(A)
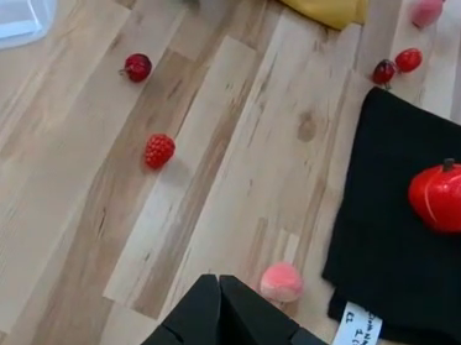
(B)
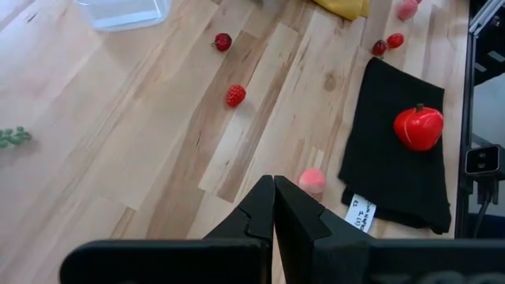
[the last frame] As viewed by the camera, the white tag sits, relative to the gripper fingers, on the right.
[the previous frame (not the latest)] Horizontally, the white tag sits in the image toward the right.
